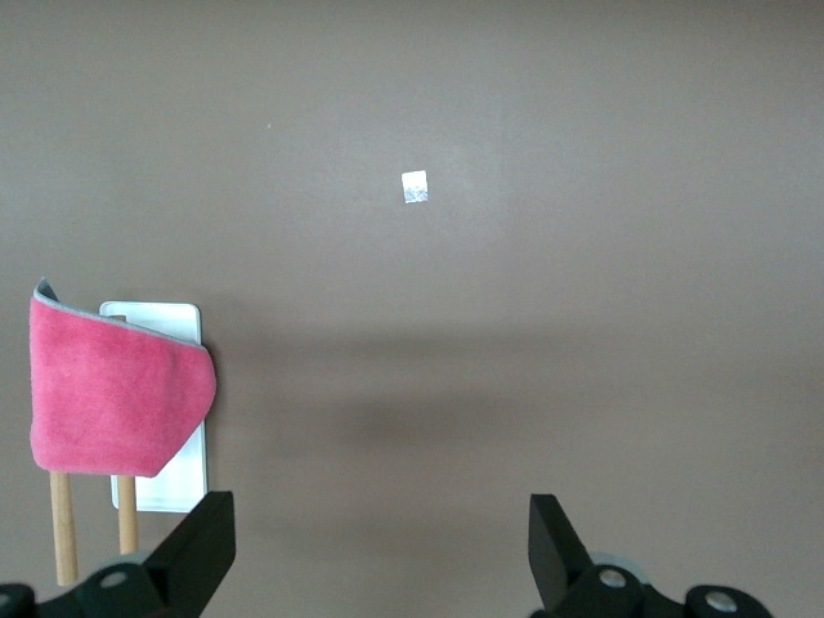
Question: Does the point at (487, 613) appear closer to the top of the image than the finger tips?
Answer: no

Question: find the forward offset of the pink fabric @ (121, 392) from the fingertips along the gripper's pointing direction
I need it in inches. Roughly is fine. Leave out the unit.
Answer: 11

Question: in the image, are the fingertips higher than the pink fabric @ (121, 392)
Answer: no

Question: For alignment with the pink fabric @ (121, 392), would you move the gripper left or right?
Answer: left

